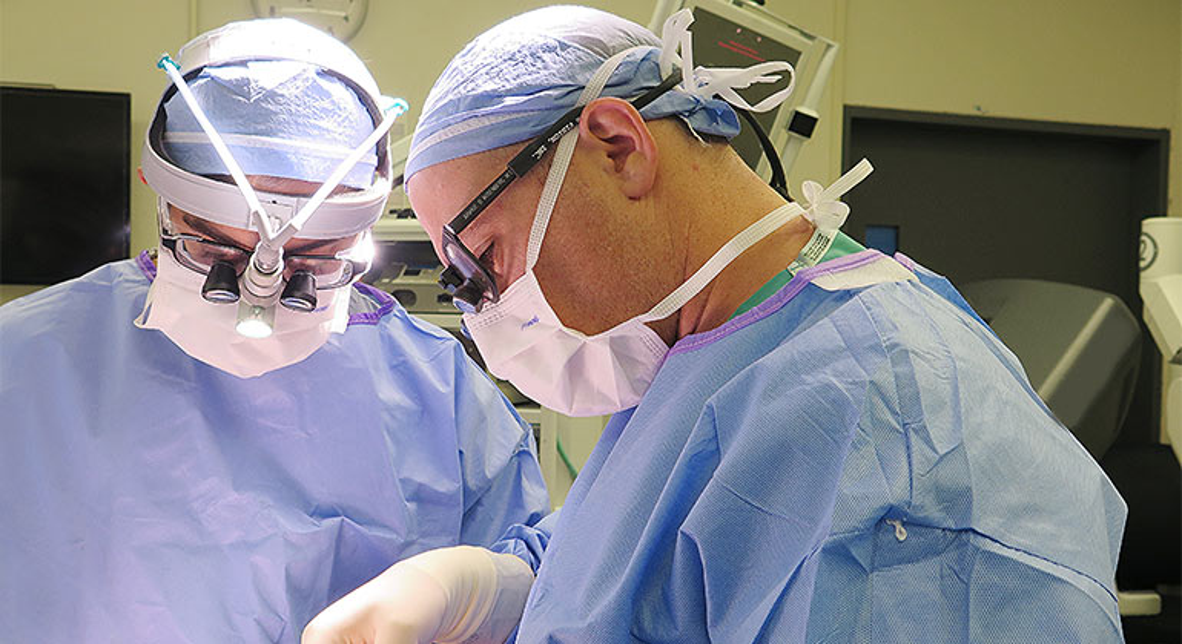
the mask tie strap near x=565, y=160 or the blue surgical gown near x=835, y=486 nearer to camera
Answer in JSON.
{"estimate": "blue surgical gown"}

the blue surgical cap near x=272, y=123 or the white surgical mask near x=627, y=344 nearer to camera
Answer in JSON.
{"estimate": "white surgical mask"}

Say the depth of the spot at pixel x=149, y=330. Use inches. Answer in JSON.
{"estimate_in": 51.9}

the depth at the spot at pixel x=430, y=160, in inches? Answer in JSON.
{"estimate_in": 42.7}

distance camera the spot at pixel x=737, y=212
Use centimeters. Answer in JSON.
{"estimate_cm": 102.6}

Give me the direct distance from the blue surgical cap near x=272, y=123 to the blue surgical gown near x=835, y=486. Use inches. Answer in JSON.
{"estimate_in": 22.6}

